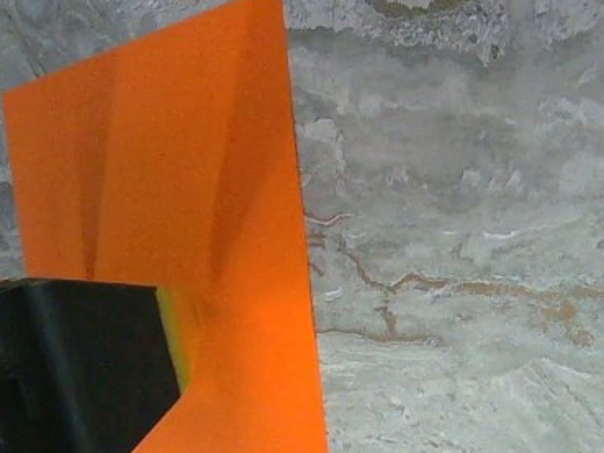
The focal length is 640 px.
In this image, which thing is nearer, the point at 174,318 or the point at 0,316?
the point at 0,316

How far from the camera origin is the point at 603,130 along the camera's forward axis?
0.14 meters

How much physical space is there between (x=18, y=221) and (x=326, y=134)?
0.21m

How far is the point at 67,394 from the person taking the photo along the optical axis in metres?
0.17

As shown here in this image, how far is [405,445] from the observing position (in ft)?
0.60

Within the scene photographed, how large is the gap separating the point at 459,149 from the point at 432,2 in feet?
0.12

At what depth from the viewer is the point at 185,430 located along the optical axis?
25.6 centimetres

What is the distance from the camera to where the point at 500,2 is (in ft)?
0.49

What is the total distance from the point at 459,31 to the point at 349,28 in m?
0.04

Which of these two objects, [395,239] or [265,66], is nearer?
[395,239]

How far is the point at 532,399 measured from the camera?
0.15 meters

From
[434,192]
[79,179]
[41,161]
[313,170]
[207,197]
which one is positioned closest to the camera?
[434,192]

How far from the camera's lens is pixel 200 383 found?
24.6 cm

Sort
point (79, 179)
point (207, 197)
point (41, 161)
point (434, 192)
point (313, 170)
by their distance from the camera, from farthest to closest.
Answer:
point (41, 161)
point (79, 179)
point (207, 197)
point (313, 170)
point (434, 192)

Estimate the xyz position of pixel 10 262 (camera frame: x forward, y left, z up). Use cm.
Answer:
(34.6, 15.2, -1.9)

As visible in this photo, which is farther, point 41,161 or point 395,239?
point 41,161

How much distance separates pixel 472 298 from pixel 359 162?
0.05 m

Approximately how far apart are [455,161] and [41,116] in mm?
217

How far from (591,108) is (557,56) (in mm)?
14

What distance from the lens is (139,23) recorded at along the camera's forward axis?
245 mm

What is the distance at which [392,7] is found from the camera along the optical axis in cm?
17.0

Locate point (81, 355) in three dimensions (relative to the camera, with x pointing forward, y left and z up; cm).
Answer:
(17.4, 5.9, -3.5)

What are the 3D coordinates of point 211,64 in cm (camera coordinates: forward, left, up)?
(22.1, 3.0, 5.4)
